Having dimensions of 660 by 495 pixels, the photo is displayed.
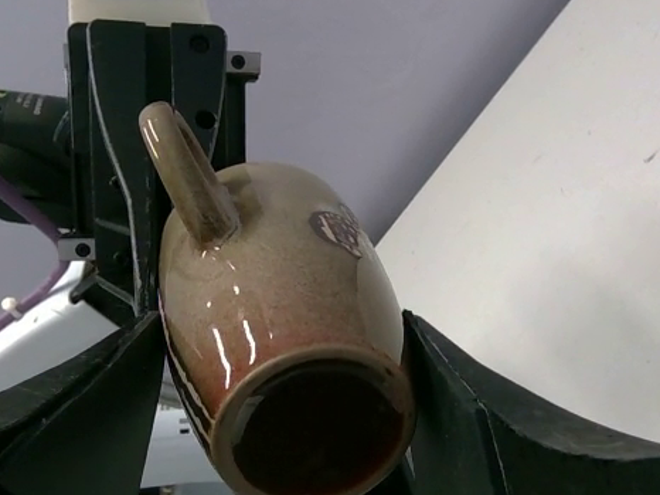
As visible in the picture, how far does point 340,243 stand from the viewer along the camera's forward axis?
0.13 meters

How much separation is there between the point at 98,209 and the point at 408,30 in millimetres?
490

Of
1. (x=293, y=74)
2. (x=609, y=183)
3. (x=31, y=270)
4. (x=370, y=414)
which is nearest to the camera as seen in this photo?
(x=370, y=414)

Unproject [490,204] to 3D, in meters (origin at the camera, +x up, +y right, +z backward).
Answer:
(0.043, 0.164, -0.581)

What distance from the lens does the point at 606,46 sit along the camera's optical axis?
531mm

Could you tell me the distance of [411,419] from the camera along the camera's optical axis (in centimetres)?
11.7

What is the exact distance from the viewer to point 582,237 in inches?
18.68

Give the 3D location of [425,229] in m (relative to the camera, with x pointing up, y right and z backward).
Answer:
(0.021, 0.110, -0.657)

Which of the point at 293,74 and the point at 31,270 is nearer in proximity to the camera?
the point at 293,74

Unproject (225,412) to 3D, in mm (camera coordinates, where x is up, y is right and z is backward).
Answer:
(-31, -20, -104)

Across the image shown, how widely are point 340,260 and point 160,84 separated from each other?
0.399ft

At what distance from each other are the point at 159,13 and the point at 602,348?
1.240ft

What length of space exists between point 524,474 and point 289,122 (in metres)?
0.61

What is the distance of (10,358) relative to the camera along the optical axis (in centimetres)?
36.1

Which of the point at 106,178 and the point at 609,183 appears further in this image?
the point at 609,183

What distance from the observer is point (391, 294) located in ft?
0.44

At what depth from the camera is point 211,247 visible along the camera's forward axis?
5.10 inches

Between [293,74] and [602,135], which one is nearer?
[602,135]

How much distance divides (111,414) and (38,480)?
0.03m

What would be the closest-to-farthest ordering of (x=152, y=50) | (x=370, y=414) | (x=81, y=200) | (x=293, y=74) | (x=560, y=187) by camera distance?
(x=370, y=414)
(x=152, y=50)
(x=81, y=200)
(x=560, y=187)
(x=293, y=74)

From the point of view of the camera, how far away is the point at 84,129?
218 millimetres

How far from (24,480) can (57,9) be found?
0.56m

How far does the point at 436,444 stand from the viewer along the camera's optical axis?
106 mm
